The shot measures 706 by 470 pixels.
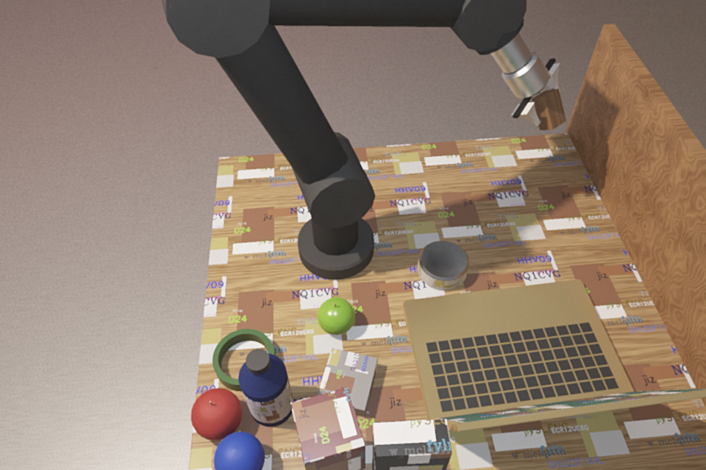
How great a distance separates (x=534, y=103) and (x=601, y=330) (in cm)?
37.0

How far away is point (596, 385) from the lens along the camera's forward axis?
81.4cm

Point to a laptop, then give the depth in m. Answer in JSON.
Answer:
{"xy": [519, 357], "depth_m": 0.845}

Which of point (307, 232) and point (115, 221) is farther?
point (115, 221)

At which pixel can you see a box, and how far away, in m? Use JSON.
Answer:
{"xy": [329, 432], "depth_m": 0.616}

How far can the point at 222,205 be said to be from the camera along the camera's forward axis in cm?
107.1

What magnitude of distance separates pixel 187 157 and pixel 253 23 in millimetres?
1642

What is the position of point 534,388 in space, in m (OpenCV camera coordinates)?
(0.266, 0.225, 0.815)

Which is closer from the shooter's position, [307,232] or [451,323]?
[451,323]

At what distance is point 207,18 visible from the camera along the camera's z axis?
552 millimetres

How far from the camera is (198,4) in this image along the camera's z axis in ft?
1.769

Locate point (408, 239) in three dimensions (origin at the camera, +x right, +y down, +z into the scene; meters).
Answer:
(0.101, 0.007, 1.012)

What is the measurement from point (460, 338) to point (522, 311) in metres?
0.116

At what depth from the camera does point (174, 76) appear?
96.90 inches

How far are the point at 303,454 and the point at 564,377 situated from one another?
16.91 inches

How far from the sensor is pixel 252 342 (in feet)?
2.899

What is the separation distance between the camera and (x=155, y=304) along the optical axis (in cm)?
170.7

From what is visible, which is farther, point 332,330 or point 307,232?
point 307,232

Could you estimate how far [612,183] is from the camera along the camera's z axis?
1017 millimetres
